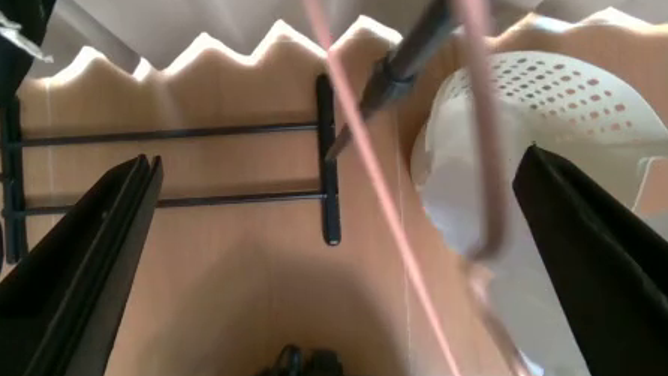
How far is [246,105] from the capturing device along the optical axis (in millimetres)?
1191

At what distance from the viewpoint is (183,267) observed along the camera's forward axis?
1154 mm

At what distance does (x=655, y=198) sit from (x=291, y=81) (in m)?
0.95

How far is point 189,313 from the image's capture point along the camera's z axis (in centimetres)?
114.9

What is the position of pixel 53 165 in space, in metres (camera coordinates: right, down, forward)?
(-0.677, -0.054, 1.138)

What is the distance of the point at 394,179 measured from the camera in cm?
121.4

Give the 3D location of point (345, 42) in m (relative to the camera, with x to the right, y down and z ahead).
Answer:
(0.024, -0.358, 1.219)

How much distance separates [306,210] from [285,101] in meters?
0.27

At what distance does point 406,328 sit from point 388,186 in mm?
345

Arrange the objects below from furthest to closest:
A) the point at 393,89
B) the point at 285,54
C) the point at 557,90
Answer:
the point at 285,54 → the point at 557,90 → the point at 393,89

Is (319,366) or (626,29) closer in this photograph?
(319,366)

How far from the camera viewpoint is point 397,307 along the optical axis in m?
1.20

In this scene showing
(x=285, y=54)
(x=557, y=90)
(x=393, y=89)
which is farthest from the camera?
(x=285, y=54)

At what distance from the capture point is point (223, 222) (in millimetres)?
1169

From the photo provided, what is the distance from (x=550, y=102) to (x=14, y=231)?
49.14 inches

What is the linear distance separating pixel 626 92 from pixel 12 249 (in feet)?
4.38

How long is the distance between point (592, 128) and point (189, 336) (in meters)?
1.01

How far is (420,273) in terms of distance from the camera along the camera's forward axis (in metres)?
1.21

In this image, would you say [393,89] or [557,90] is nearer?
[393,89]

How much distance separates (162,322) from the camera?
1.14m

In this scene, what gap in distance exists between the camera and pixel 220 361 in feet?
3.77

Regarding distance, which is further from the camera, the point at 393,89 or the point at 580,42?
the point at 580,42

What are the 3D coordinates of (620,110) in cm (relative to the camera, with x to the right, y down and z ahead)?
(54.7, -14.9, 98.0)
